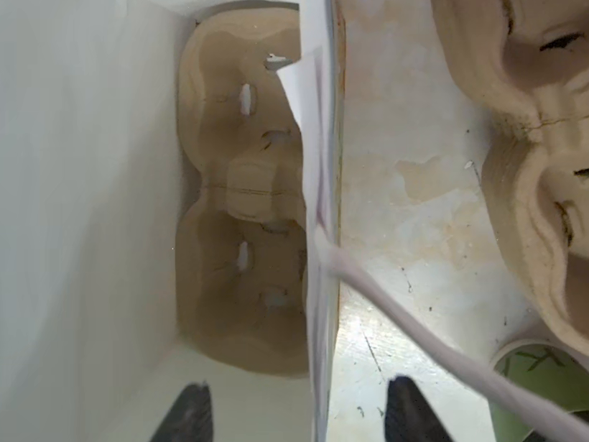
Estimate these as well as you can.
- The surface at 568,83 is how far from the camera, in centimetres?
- Approximately 20.7 centimetres
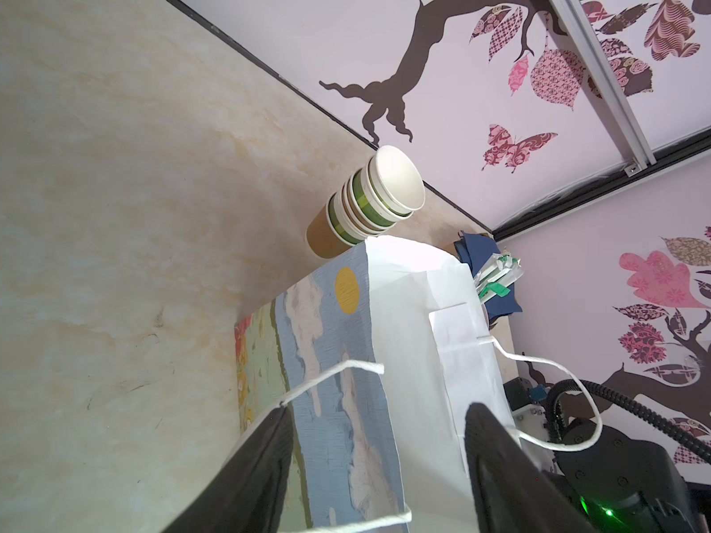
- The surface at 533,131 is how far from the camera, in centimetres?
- Approximately 69.6 centimetres
